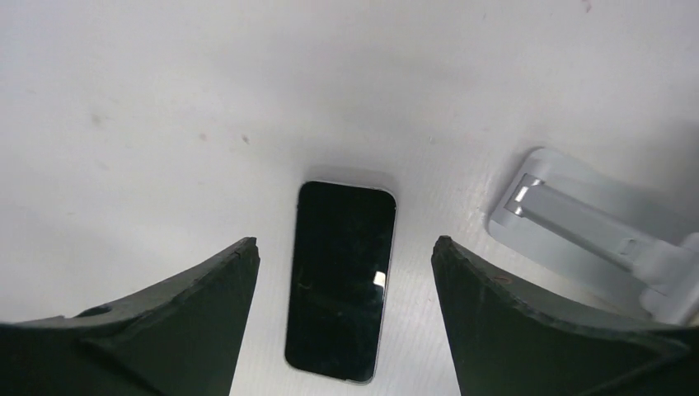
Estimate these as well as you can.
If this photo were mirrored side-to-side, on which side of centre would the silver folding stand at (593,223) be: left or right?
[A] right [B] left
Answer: B
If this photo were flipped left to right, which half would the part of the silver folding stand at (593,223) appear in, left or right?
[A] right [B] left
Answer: B
